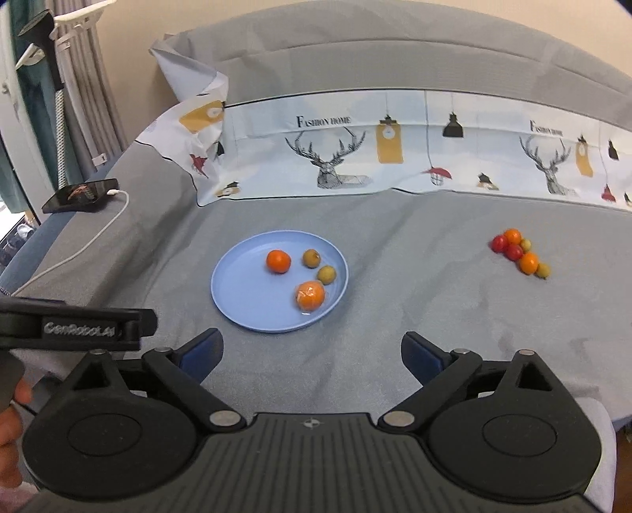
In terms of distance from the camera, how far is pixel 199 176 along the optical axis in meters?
0.616

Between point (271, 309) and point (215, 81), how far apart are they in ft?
1.811

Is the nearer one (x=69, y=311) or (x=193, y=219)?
(x=69, y=311)

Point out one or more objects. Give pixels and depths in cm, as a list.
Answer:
- blue plate (237, 311): 40.0 cm

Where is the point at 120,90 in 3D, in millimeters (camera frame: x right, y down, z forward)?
(-714, -647, 780)

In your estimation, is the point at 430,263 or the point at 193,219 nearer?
the point at 430,263

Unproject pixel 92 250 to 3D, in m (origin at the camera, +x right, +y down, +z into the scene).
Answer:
(-0.301, -0.020, 0.322)

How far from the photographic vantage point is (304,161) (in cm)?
69.8

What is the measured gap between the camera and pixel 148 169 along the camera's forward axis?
475mm

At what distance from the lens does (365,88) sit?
60.1 cm

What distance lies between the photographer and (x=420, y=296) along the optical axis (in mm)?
396

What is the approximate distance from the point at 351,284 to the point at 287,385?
0.170 meters

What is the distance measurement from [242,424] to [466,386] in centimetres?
6.2

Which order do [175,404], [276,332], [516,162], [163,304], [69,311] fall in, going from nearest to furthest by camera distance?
[175,404]
[69,311]
[276,332]
[163,304]
[516,162]

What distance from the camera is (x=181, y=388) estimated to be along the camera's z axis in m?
0.067

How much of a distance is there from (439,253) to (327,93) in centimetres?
45.1

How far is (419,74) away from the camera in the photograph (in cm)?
56.0

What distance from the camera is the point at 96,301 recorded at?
310mm
